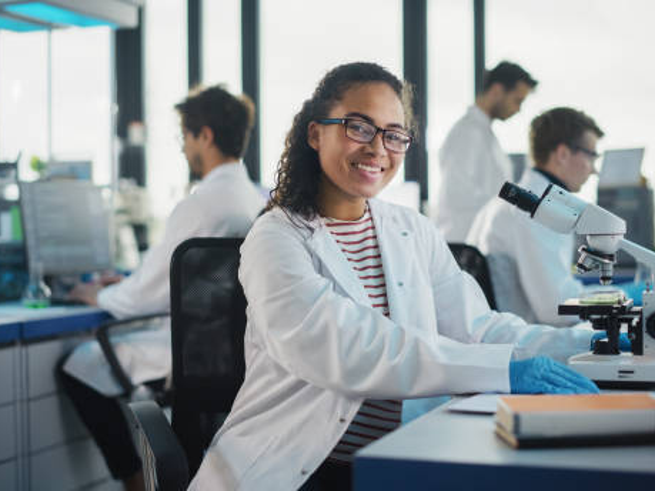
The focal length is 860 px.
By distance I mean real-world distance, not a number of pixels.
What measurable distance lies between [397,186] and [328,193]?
243 cm

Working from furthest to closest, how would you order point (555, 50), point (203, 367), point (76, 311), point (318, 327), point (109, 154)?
point (555, 50) → point (109, 154) → point (76, 311) → point (203, 367) → point (318, 327)

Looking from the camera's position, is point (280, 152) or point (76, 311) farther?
point (76, 311)

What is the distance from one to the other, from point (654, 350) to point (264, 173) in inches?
197

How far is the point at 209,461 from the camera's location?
1.63 m

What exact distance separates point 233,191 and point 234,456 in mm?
1343

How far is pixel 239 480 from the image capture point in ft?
5.06

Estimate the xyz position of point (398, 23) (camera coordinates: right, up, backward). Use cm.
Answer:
(49, 154, -594)

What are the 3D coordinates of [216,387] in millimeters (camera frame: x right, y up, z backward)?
(-246, -314, -1898)

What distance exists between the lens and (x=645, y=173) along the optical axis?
4.92 meters

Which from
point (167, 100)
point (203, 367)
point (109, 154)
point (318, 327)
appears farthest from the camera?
point (167, 100)

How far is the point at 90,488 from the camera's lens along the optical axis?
304cm

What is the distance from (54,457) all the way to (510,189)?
1.89m

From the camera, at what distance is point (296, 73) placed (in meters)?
6.40

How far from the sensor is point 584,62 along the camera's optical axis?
5221 mm

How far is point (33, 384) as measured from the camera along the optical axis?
2.76m

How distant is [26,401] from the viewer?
2.72 meters

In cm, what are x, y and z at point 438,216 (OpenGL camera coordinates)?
(58, 15, -446)

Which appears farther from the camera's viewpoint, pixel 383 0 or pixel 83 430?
pixel 383 0

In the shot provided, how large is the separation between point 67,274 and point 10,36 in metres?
1.46

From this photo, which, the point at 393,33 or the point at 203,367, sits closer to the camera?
the point at 203,367

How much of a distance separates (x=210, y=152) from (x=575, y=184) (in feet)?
4.35

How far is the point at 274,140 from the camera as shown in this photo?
639 cm
